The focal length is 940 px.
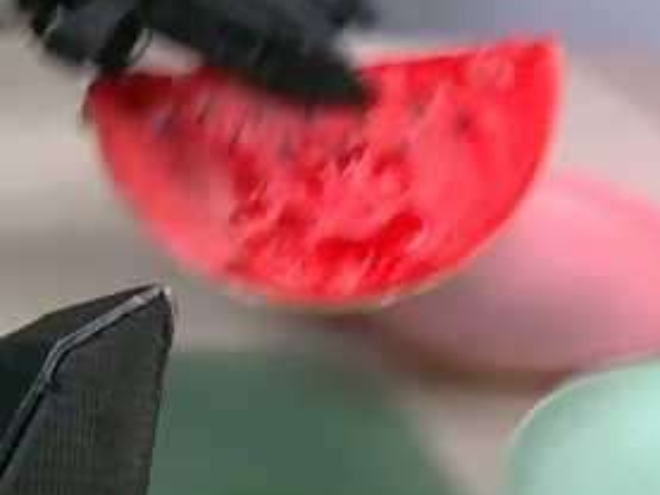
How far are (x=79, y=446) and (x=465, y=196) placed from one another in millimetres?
247

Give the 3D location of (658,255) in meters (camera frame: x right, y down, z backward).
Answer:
(0.165, 0.004, -0.460)

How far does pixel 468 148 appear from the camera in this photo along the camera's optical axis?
318mm

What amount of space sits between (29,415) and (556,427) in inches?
11.23

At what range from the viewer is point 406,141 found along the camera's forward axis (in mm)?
323

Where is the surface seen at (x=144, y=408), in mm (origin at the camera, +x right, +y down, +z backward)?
(-18, 15, -92)

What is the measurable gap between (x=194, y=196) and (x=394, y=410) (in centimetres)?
10.6

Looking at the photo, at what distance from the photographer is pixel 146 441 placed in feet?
0.305

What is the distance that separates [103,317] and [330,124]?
0.245m

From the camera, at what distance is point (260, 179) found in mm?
325

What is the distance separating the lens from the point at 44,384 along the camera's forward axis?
0.237 ft

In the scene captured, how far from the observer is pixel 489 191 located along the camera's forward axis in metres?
0.309

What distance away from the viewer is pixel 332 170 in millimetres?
324

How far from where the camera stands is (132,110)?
325 mm

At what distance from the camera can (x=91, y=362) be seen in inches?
3.13

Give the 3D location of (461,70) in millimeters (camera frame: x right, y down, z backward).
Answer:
(45, -61, -321)
